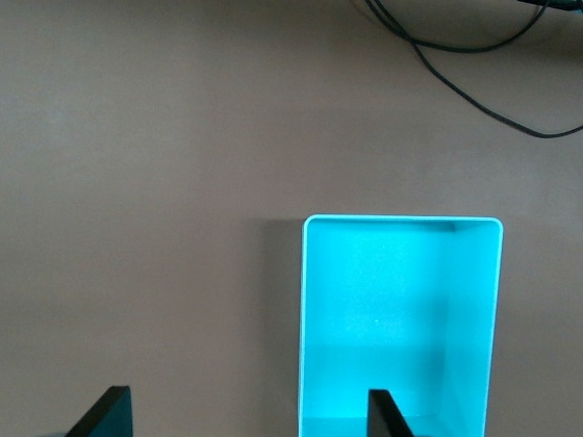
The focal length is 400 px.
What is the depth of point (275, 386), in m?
0.581
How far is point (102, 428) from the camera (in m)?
0.125
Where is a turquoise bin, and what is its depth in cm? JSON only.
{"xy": [400, 290], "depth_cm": 57.7}
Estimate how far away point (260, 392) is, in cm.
58.1
